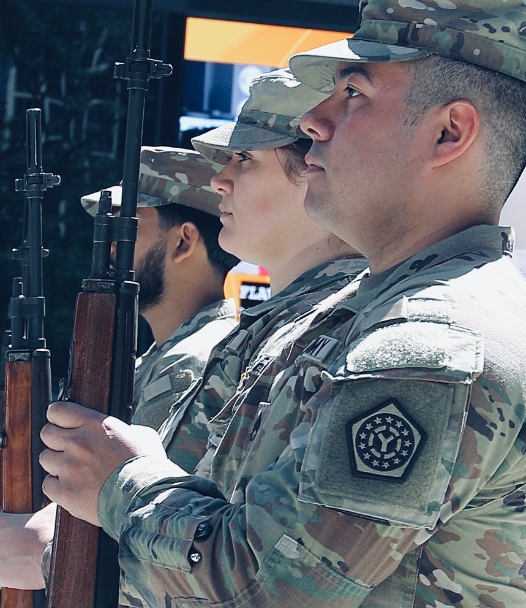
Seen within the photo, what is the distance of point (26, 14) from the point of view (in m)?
7.95

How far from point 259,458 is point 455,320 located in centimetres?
36

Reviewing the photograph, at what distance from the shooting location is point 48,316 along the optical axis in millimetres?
7788

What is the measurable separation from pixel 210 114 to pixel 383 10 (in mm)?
5121

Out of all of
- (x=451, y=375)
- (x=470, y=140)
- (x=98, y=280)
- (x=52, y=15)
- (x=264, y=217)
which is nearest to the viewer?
(x=451, y=375)

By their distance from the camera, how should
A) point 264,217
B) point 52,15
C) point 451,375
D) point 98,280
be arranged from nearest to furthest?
1. point 451,375
2. point 98,280
3. point 264,217
4. point 52,15

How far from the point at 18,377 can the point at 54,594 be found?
896mm

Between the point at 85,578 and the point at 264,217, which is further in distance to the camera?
the point at 264,217

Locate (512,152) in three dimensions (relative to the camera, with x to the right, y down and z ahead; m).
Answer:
(0.39, -0.23, 1.62)

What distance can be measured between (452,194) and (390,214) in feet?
0.31

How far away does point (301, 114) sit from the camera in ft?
8.24

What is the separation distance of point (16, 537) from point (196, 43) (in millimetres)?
5089

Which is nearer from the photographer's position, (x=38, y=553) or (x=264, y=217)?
(x=38, y=553)

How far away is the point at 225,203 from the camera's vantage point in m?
2.59

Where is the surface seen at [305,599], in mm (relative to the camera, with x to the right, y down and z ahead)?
(51, 354, 1249)

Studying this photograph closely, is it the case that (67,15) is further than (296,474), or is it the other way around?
(67,15)

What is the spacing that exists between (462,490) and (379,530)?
0.11 meters

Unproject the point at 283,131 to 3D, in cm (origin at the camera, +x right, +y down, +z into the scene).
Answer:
(5, -41, 250)

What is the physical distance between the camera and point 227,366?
85.7 inches

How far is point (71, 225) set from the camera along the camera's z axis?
793cm

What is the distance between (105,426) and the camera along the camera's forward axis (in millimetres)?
1593

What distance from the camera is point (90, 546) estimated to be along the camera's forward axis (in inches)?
70.5

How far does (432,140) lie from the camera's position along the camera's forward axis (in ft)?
5.11
